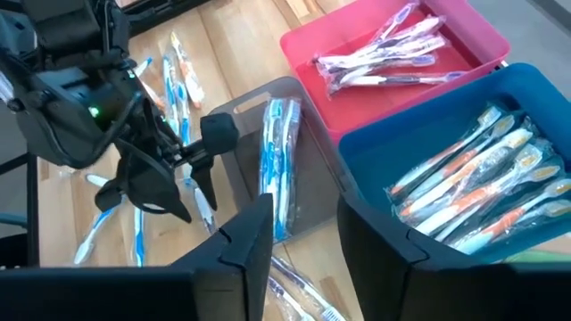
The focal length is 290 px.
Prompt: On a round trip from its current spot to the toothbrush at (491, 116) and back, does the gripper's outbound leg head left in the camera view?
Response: no

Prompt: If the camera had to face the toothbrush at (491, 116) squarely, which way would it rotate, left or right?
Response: right

